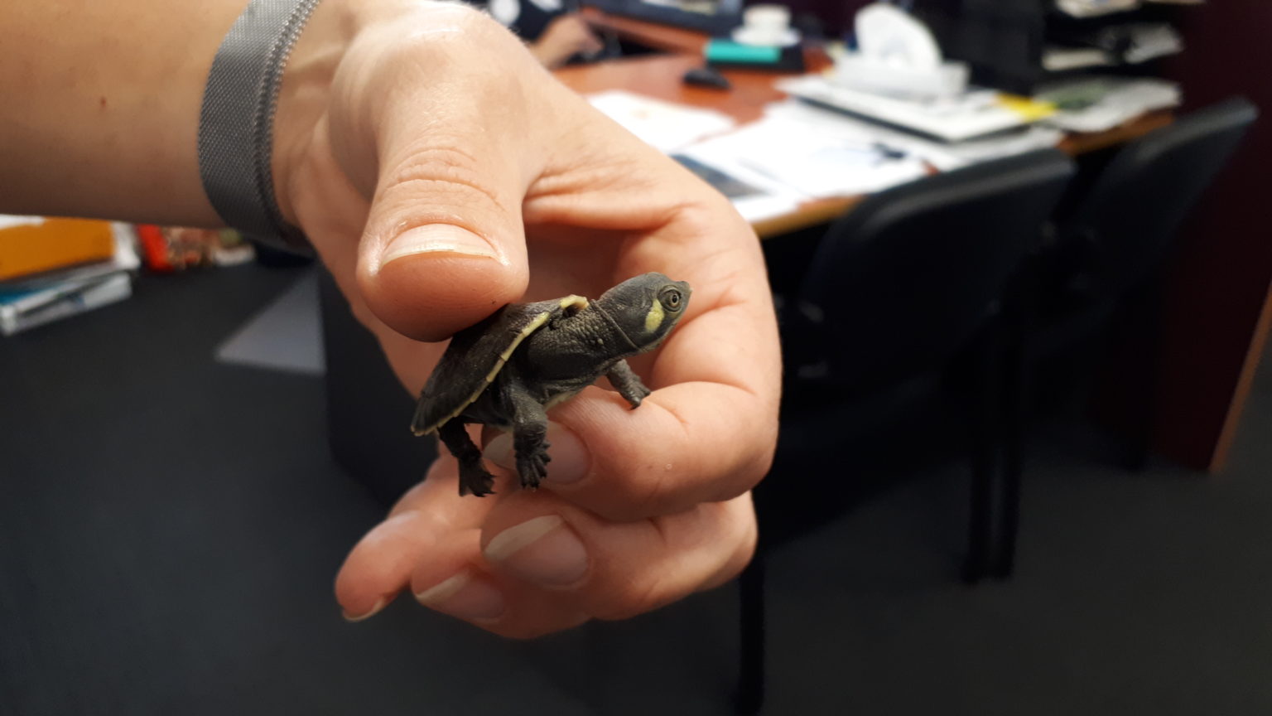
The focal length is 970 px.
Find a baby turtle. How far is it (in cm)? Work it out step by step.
Location: (541, 369)
Edges: (419, 435), (688, 284)
Size in the image = √((688 − 419)² + (435 − 284)²) = 308 px
True size ≈ 4.4 cm
Depth = focal length × true size / size in the image = 970 × 4.4 / 308 = 13.9 cm
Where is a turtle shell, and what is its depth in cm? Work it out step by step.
Location: (481, 358)
Edges: (411, 422), (580, 296)
Size in the image = √((580 − 411)² + (422 − 296)²) = 211 px
True size ≈ 3.0 cm
Depth = focal length × true size / size in the image = 970 × 3.0 / 211 = 13.8 cm
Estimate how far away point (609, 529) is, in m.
0.141
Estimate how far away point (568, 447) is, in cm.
13.0
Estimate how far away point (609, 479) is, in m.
0.131
